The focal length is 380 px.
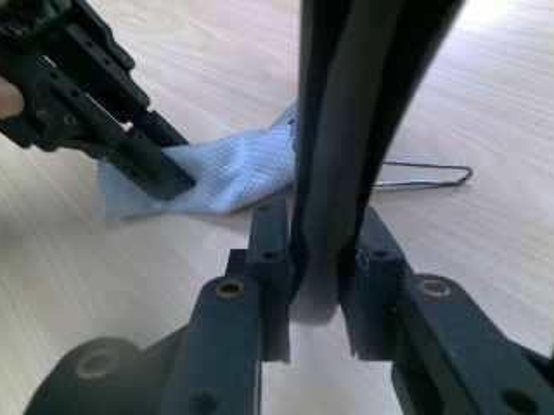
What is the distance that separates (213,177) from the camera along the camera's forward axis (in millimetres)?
196

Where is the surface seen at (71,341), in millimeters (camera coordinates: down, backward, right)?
(63, -175, -96)

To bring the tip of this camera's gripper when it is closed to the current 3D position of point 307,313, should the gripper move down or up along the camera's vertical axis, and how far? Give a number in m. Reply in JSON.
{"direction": "down", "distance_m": 0.020}

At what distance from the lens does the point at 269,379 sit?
0.150 meters

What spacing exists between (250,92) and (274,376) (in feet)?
0.621

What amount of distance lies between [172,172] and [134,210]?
3.8cm

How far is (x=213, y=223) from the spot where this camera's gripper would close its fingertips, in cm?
10.0

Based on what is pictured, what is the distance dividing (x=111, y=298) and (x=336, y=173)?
0.532 feet

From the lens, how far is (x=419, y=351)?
6.3 centimetres

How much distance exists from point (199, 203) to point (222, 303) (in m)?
0.141

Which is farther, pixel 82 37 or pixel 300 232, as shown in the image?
pixel 82 37

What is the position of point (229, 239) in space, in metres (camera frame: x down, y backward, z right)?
(0.016, -0.194, -0.025)

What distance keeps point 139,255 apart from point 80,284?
3.3 centimetres

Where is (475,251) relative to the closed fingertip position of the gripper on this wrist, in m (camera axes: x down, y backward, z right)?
(0.013, -0.054, 0.079)

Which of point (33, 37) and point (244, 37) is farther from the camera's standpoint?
point (244, 37)

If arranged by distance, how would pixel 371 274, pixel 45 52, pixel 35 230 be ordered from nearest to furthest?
pixel 371 274 → pixel 45 52 → pixel 35 230

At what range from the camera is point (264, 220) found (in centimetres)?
9.4

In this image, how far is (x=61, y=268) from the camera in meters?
0.202

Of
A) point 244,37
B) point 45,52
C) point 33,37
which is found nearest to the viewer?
point 33,37

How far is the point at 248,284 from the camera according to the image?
7.1 cm

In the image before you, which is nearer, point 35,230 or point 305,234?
point 305,234

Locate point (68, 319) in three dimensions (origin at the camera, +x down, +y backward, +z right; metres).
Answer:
(0.055, -0.183, -0.102)

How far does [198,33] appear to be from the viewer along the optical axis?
33.1cm

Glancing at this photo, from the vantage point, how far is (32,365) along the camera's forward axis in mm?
172

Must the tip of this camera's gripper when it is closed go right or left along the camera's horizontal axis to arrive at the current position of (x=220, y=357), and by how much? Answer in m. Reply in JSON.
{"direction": "left", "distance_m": 0.017}

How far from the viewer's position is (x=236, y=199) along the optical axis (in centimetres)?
19.6

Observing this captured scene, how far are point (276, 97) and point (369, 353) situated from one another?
208 millimetres
